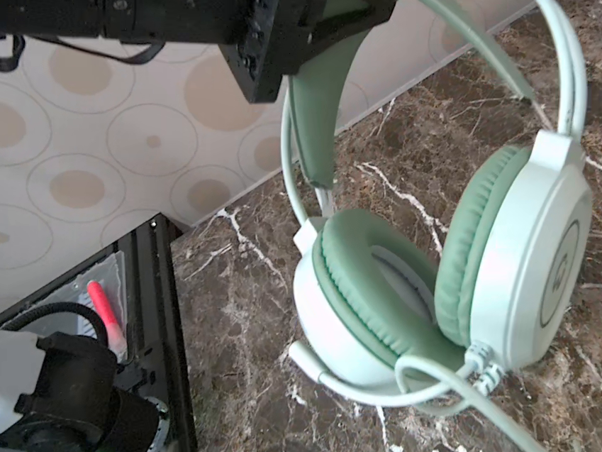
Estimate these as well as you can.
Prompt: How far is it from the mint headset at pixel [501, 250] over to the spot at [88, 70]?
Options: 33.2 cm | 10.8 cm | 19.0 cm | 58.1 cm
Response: 58.1 cm

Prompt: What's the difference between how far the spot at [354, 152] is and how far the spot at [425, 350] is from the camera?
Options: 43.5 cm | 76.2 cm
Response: 43.5 cm

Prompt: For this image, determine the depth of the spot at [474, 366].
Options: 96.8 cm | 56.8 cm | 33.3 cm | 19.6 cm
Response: 19.6 cm

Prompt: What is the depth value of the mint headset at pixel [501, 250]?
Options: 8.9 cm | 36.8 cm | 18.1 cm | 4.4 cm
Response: 18.1 cm

